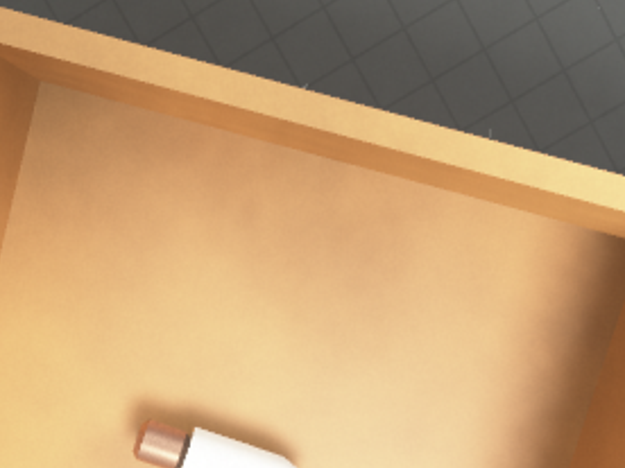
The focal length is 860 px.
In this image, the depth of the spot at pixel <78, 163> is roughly 229 mm.
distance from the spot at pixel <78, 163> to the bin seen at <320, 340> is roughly 82 mm
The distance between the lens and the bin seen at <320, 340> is 238 mm.
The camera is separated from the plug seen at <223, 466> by 221 mm.
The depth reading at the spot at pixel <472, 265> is 241 mm.
